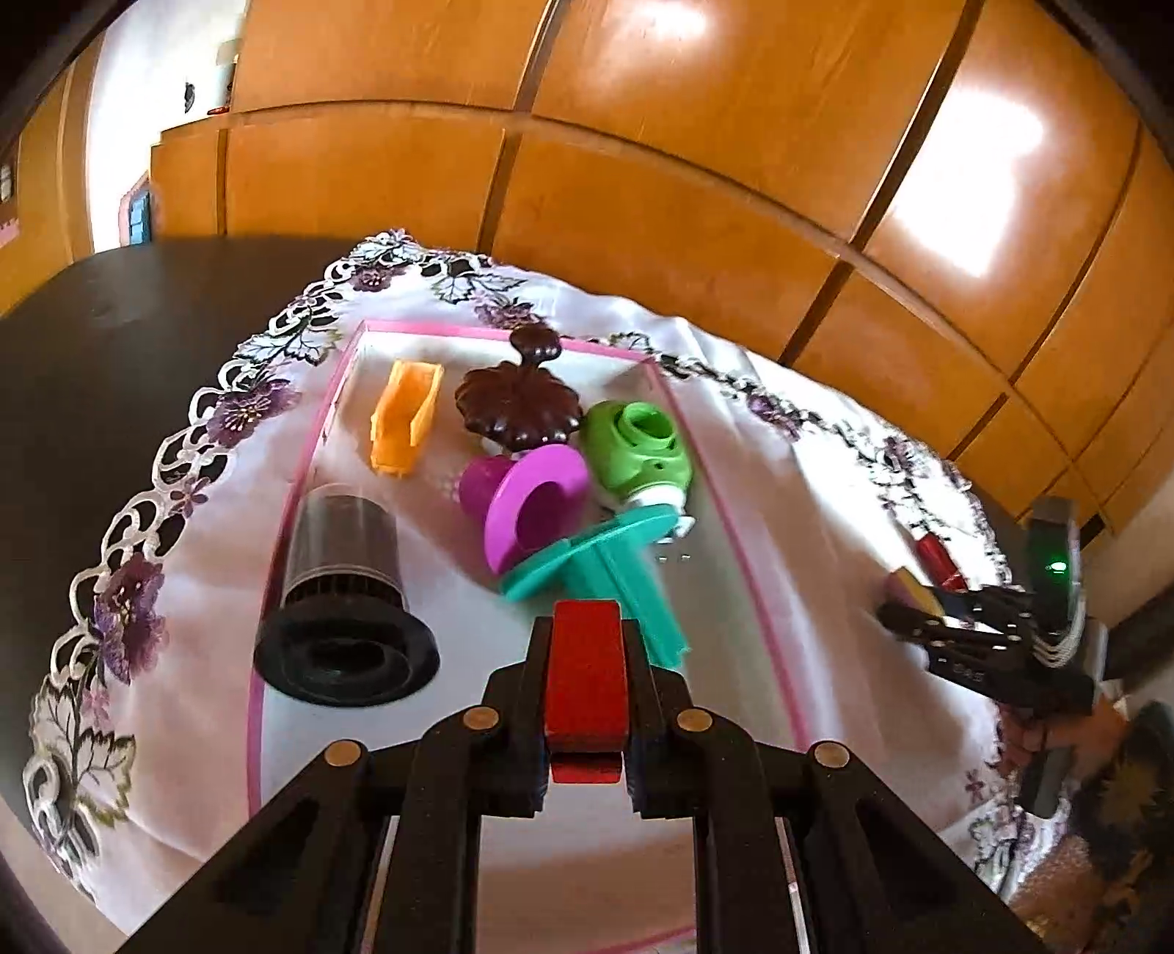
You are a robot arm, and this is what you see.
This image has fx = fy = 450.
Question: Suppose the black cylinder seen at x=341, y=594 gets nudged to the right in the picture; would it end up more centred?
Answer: yes

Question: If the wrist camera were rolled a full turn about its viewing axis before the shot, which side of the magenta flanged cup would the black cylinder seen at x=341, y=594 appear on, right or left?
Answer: left

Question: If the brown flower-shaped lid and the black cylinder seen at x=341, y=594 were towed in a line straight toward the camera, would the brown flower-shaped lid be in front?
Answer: no

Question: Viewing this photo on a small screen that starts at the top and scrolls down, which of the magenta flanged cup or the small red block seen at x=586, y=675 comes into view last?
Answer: the small red block

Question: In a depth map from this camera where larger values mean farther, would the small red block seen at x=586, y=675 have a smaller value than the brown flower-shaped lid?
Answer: yes

